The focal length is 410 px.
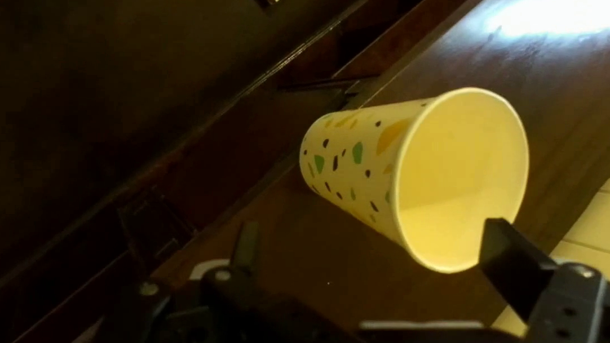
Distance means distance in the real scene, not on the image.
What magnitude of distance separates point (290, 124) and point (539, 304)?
10.29 inches

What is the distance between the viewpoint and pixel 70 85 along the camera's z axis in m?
0.432

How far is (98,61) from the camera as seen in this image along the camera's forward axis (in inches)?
17.38

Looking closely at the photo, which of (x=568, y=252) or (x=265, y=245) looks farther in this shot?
(x=568, y=252)

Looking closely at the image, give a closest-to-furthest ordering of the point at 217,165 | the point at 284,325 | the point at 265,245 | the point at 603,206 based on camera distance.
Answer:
the point at 284,325
the point at 265,245
the point at 217,165
the point at 603,206

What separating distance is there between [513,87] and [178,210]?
31.4 centimetres

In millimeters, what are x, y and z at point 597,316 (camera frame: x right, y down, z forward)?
(64, 32, 91)

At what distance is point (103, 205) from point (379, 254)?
12.47 inches

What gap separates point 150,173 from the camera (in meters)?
0.477

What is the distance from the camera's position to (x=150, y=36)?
0.463 meters

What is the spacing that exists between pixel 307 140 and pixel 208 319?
0.168 m

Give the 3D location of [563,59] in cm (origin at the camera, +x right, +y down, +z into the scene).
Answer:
(24.4, -10.6, 40.1)

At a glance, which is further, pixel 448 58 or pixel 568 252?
pixel 568 252

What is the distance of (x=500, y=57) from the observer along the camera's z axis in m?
0.359

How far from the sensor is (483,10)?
0.341 m

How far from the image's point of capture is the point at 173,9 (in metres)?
0.470

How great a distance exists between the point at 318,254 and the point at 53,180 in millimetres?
315

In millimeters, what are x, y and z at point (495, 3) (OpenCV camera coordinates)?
(155, -137, 346)

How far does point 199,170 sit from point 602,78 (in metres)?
0.427

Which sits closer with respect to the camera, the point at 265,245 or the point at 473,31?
the point at 265,245

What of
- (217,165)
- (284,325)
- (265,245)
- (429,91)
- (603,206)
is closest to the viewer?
(284,325)

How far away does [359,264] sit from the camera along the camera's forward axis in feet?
1.031

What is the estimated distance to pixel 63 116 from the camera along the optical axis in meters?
0.432
